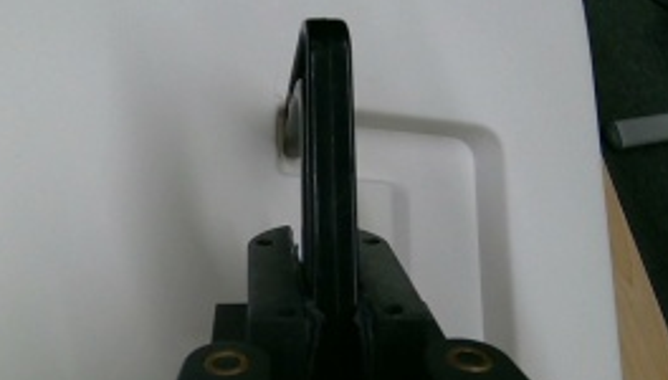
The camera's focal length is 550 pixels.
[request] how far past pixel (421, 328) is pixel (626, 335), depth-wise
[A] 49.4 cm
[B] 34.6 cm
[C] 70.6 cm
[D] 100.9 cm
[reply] [B]
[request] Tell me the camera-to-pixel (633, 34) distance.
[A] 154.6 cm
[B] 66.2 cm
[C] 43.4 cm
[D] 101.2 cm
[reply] [A]
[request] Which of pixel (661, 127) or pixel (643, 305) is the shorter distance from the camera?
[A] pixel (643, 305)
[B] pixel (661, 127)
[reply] [A]
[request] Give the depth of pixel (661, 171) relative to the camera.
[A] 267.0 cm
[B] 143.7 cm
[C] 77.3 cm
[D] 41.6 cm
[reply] [B]
